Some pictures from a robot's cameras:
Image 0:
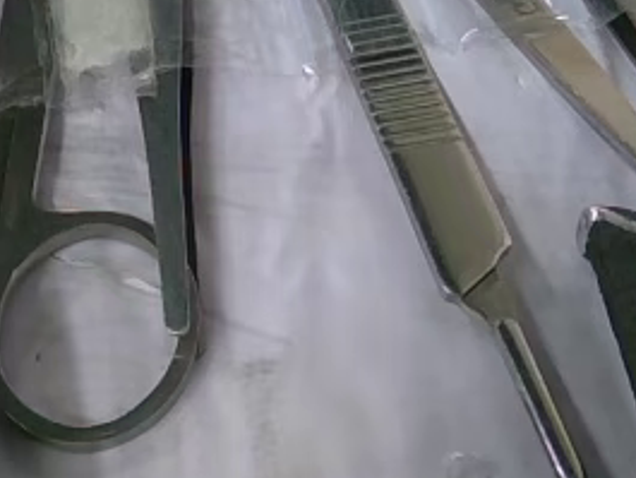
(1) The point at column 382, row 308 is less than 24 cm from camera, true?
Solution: yes
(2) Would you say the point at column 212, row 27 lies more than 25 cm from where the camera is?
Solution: no
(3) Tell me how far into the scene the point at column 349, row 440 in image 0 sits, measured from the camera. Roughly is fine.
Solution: 9 cm
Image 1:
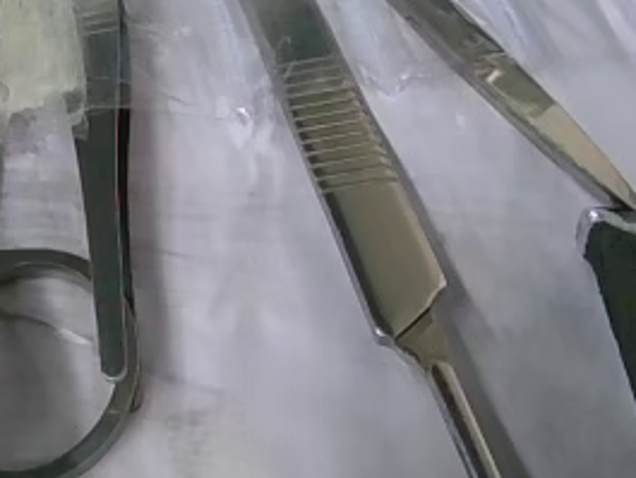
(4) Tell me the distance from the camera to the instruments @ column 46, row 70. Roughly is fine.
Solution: 11 cm
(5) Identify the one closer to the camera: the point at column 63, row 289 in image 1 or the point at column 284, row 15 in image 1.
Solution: the point at column 63, row 289 in image 1
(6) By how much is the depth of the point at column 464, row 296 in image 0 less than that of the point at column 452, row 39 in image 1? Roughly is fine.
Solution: 2 cm
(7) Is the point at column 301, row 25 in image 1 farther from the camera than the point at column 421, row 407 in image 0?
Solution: yes
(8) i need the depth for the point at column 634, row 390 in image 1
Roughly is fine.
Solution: 9 cm
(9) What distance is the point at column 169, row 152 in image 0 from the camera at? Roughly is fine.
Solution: 11 cm
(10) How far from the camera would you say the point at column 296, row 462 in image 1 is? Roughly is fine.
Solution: 9 cm
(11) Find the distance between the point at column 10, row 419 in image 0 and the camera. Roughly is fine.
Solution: 9 cm
